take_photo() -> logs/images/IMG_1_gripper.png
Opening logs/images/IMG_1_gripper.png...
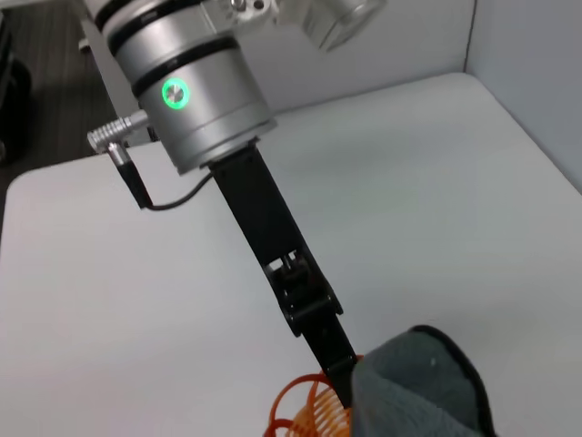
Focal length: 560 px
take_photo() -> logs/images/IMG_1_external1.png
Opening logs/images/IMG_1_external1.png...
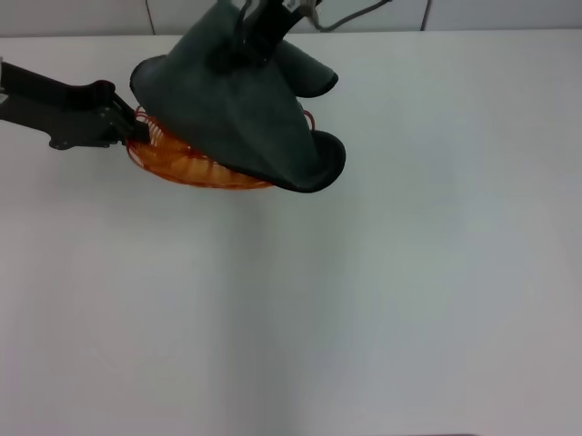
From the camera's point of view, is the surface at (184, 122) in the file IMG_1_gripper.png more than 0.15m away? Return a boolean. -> true
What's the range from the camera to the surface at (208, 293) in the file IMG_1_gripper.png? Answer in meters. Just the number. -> 0.435
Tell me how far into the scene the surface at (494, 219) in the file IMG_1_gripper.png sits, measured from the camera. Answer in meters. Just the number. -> 0.464
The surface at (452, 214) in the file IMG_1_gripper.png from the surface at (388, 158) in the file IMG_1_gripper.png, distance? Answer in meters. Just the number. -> 0.081
